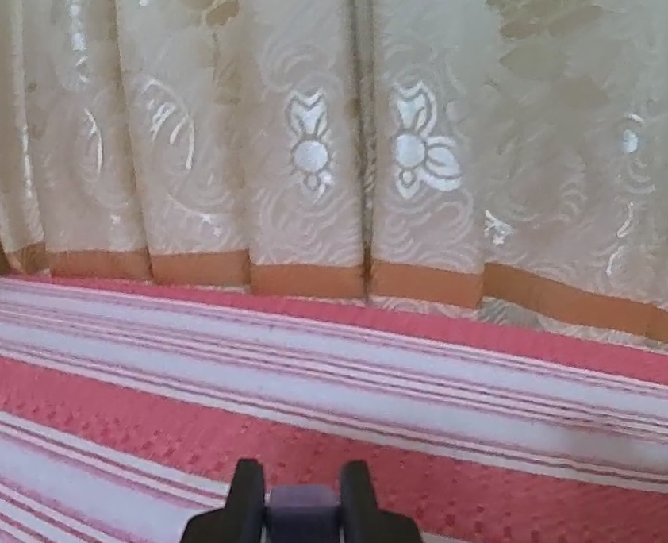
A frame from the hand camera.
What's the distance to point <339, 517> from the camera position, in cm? approximately 10.1 cm
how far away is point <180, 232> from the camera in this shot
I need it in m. approximately 0.398 m
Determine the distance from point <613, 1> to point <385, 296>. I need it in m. approximately 0.293 m
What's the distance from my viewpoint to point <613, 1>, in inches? approximately 10.2 in
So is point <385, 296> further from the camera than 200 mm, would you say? yes
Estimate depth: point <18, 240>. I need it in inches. approximately 17.1 in
